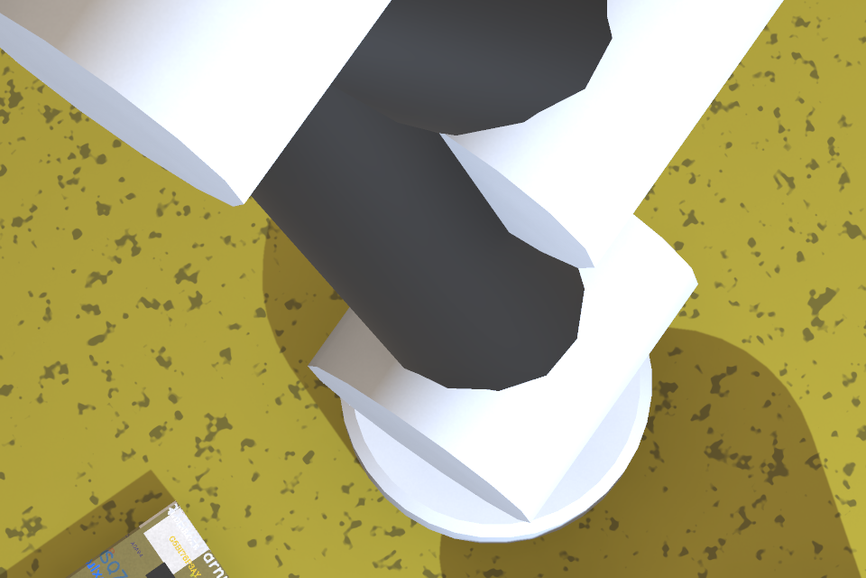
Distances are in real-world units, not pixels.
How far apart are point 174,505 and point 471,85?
39.6cm

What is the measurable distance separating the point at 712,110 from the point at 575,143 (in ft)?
1.21

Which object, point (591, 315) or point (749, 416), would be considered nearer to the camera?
point (591, 315)

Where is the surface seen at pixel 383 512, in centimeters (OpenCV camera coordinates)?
(-1.7, 7.5, 119.0)

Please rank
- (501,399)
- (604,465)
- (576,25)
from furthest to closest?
(604,465)
(501,399)
(576,25)

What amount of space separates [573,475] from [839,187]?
142 millimetres

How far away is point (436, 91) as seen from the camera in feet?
2.65

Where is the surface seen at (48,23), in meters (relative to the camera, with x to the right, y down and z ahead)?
(-0.079, -0.055, 0.727)

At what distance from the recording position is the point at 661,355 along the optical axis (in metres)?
1.20

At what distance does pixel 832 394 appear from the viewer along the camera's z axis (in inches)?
47.05

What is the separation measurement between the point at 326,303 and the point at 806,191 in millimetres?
169

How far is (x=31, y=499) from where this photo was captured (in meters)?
1.19

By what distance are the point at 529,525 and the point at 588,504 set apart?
0.02m

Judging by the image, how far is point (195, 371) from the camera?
3.926ft

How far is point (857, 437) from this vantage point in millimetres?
1193

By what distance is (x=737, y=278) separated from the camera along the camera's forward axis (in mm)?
1201

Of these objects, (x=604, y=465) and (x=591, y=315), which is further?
(x=604, y=465)

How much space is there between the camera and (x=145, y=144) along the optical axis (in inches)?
30.62

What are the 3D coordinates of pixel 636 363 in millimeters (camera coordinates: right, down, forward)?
(59, 21, 1018)

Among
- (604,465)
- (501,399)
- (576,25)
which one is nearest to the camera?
(576,25)

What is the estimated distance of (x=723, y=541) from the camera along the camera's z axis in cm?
118.8

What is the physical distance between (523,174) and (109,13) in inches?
5.85
